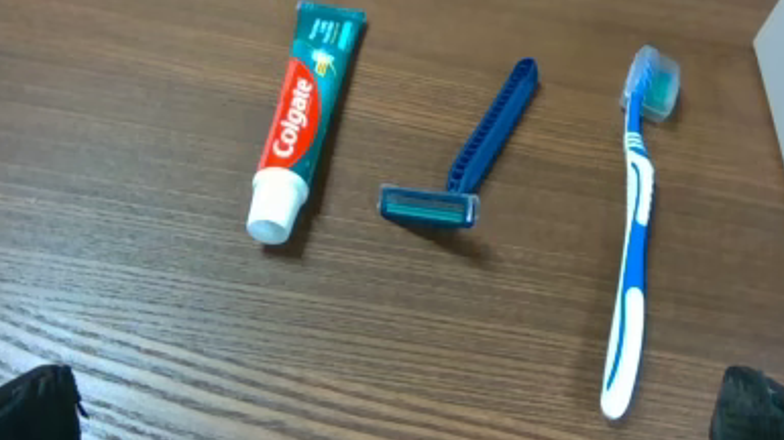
Q1. How much more must the gripper move forward for its fingers to be level with the toothpaste tube at 328,27 (mm)? Roughly is fine. Number only.
A1. 245

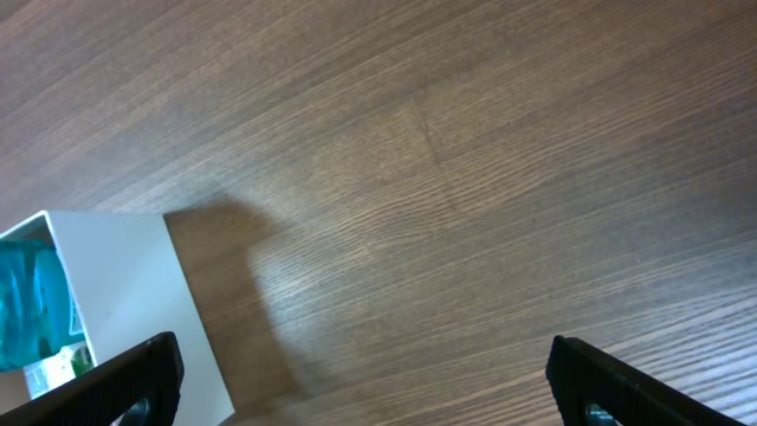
Q2. How much more must the gripper move forward for its fingers to be level with the bottle (mm)? Roughly is fine. Number only.
A2. 107

